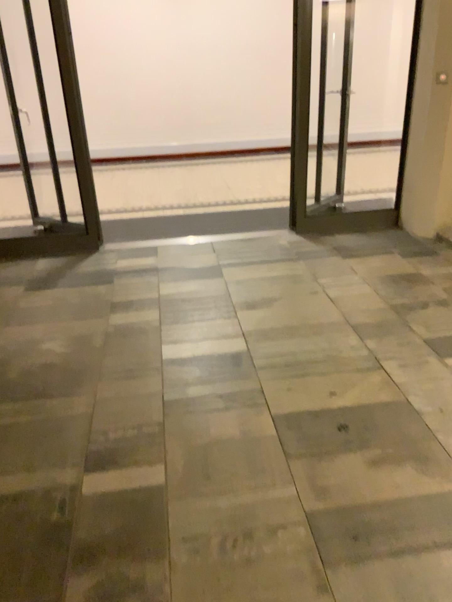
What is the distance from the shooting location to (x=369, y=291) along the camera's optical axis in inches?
128

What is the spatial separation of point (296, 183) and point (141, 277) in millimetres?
1673

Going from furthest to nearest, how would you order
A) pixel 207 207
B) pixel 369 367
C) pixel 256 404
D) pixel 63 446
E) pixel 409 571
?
pixel 207 207
pixel 369 367
pixel 256 404
pixel 63 446
pixel 409 571

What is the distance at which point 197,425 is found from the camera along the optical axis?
2115 millimetres

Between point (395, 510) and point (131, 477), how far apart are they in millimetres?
932

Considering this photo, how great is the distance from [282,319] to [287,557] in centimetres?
156

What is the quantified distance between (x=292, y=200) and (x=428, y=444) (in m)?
2.80

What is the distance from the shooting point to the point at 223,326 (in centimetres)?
290

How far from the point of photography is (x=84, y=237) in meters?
4.13

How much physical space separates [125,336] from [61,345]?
35 cm

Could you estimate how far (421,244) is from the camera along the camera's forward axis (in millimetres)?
3979

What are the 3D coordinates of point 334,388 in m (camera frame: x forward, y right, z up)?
(2.33, 0.50, -0.43)

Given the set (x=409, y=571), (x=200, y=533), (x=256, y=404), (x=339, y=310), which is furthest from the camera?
(x=339, y=310)

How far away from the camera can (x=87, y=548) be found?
1.60m

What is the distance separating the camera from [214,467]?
1.89 metres

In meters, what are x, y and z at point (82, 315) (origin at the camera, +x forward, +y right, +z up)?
(3.10, -0.88, -0.13)

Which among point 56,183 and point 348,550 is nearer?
point 348,550

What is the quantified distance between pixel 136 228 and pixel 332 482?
323 cm

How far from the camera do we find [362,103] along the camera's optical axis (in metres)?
4.70

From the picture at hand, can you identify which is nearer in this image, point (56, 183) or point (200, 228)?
point (56, 183)

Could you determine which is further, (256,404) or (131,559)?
(256,404)

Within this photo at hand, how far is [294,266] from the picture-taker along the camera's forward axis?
3693 millimetres

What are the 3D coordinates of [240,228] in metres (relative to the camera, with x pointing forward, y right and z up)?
(4.50, 0.13, 0.59)
